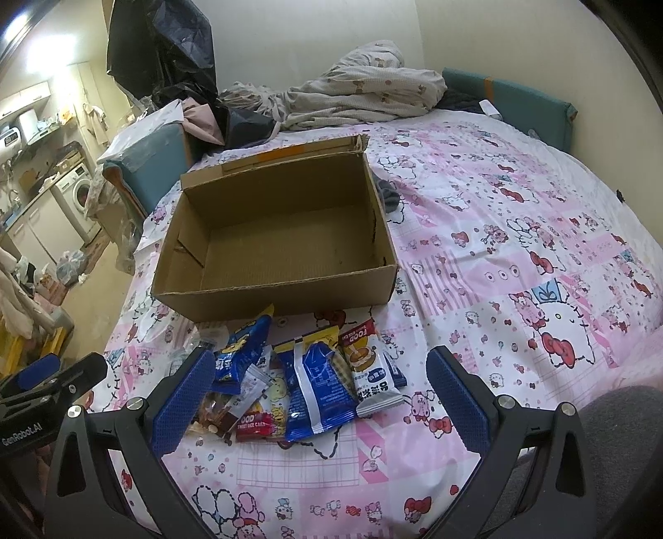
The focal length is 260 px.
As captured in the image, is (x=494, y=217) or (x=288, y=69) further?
(x=288, y=69)

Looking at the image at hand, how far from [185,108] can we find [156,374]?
3.418ft

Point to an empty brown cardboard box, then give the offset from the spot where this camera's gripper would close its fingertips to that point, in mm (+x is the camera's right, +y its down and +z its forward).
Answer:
(286, 245), offset (-54, -83, 250)

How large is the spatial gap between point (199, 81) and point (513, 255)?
129.9 centimetres

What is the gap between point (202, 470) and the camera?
0.185 metres

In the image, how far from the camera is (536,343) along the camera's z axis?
205 millimetres

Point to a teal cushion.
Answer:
(526, 108)

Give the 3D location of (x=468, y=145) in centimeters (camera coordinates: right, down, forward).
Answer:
(44.0, -39.1, 59.8)

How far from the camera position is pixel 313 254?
1.194 feet

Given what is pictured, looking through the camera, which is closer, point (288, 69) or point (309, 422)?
point (309, 422)

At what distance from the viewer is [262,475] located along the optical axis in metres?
0.183

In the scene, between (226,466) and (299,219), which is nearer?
(226,466)

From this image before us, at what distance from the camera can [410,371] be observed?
240 mm

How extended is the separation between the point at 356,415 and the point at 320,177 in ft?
0.997

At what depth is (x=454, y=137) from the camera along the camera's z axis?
648 millimetres

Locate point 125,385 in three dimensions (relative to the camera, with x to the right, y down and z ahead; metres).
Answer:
(-0.284, 0.159, 0.265)

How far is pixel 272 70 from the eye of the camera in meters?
1.172

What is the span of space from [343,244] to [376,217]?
84mm

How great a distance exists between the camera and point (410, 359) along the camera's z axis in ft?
0.820
